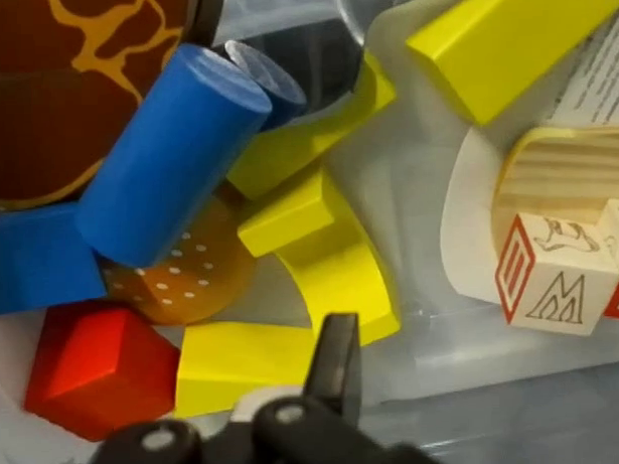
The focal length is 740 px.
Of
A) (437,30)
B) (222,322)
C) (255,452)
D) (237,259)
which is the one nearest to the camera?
(255,452)

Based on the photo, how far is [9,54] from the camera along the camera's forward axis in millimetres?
221

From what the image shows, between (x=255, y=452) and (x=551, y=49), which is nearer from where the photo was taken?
(x=255, y=452)

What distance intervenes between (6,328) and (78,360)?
0.02 m

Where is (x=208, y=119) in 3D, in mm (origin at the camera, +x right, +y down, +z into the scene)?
(-26, -30, 201)

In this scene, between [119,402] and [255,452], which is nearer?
[255,452]

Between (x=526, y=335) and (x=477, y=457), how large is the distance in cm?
5.8

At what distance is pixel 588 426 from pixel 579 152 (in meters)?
0.14

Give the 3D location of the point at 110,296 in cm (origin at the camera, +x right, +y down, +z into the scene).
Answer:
(-6.6, 2.2, 26.1)

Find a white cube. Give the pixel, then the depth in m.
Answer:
(556, 278), 0.230 m

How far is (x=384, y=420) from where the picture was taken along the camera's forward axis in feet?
1.07

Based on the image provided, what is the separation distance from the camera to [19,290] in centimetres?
24.2

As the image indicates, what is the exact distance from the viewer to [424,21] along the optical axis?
0.22 metres

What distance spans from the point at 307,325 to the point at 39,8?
14.2cm

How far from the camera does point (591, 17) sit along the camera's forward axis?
212mm

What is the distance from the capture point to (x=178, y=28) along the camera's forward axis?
0.21 metres

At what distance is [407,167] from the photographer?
0.26 meters

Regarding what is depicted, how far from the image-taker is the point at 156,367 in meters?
0.27
